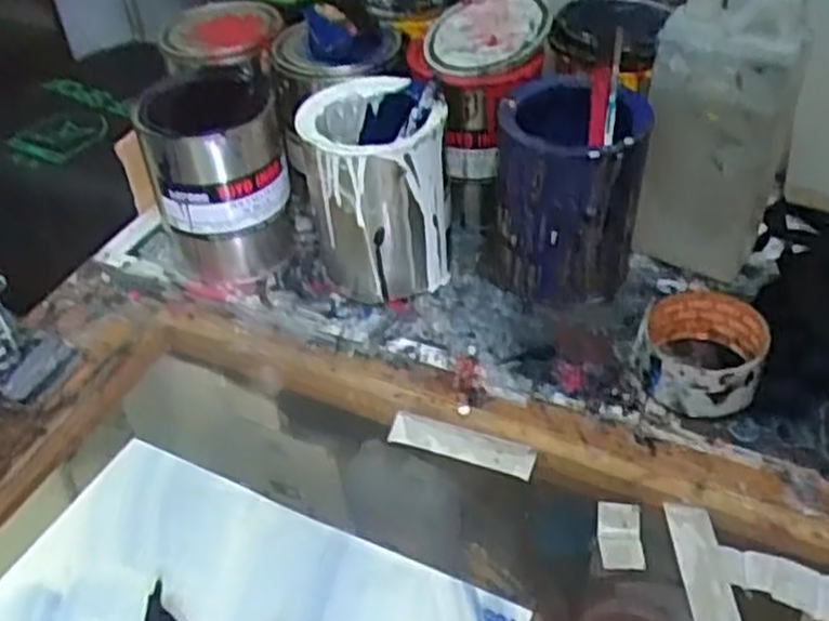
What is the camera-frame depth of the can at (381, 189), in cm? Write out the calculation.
Opposite edges: (371, 77), (371, 303)
Physical span parallel to the image plane ~ 17.7 cm
Span in the image = 303 - 77 = 226 px
Focal length ~ 860 px
Distance from the camera = focal length * physical span / span in the image = 860 * 17.7 / 226 = 67.4 cm
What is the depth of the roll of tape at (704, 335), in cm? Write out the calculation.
Opposite edges: (632, 351), (769, 351)
Physical span parallel to the image plane ~ 9.5 cm
Span in the image = 769 - 632 = 137 px
Distance from the camera = focal length * physical span / span in the image = 860 * 9.5 / 137 = 59.6 cm
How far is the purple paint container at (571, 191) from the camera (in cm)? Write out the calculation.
Opposite edges: (571, 75), (571, 305)
Physical span parallel to the image plane ~ 17.9 cm
Span in the image = 305 - 75 = 230 px
Distance from the camera = focal length * physical span / span in the image = 860 * 17.9 / 230 = 66.9 cm
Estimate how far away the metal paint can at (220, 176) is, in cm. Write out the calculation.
Opposite edges: (193, 72), (237, 283)
Physical span parallel to the image plane ~ 17.8 cm
Span in the image = sqrt((237 - 193)**2 + (283 - 72)**2) = 216 px
Distance from the camera = focal length * physical span / span in the image = 860 * 17.8 / 216 = 70.9 cm
